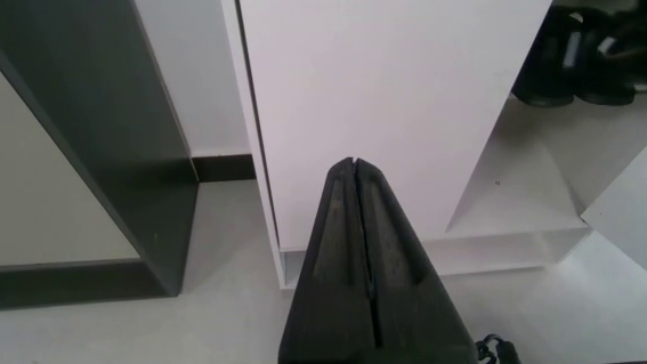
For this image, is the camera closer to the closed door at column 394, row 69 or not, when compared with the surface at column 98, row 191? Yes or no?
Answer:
Yes.
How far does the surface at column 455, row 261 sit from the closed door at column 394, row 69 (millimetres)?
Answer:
Approx. 395 mm.
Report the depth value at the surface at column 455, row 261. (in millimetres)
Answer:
Approx. 592 mm.
